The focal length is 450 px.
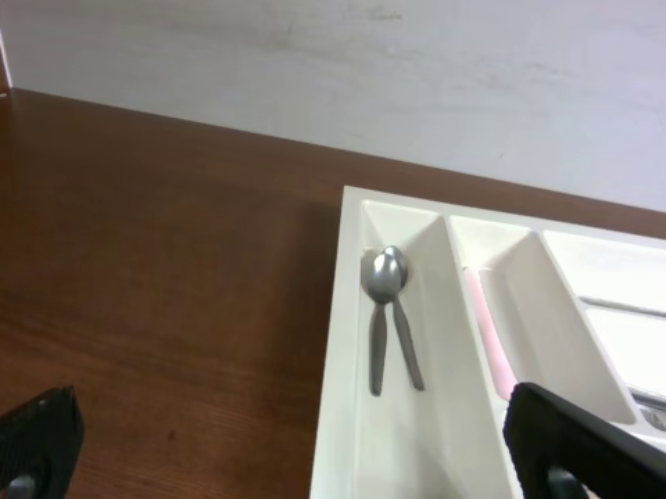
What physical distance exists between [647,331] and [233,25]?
1.727 feet

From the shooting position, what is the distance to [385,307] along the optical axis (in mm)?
368

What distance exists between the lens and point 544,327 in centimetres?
35.4

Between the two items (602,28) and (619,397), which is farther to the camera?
(602,28)

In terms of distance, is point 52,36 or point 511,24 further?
point 52,36

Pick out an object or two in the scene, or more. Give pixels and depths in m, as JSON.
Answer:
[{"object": "container", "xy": [329, 415], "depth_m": 0.223}]

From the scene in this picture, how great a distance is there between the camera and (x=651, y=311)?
1.382 feet

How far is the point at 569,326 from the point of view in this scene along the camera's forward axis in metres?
0.329

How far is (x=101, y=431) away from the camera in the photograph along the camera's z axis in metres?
0.240

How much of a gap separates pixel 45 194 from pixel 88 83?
27.1cm

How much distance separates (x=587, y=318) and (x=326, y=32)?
41.9 centimetres

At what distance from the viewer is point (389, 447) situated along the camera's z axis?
26.7cm

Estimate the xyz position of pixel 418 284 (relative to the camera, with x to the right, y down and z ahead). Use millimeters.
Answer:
(72, 30, 395)

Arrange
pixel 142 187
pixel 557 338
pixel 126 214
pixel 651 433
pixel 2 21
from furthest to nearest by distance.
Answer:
pixel 2 21, pixel 142 187, pixel 126 214, pixel 557 338, pixel 651 433

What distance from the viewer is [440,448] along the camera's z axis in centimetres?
27.3

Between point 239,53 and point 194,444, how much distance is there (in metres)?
0.482

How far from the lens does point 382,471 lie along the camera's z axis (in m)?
0.253

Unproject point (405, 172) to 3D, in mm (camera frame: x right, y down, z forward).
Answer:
(92, -99, 588)
